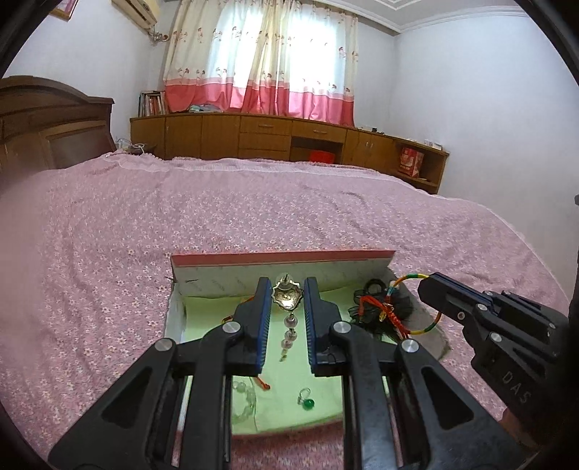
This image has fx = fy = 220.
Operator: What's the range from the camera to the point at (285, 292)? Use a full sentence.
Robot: The point at (285, 292) sits 5.1 in from the camera.
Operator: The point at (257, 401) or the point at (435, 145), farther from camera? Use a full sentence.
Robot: Checking the point at (257, 401) against the point at (435, 145), the farther from the camera turns out to be the point at (435, 145).
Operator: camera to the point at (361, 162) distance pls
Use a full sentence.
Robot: The distance between the camera and the point at (361, 162) comes out to 84.9 in.
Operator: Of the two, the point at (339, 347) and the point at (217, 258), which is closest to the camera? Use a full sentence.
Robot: Between the point at (339, 347) and the point at (217, 258), the one more in the foreground is the point at (339, 347).
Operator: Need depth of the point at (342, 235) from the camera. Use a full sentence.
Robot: The camera sees the point at (342, 235) at a depth of 14.9 in.
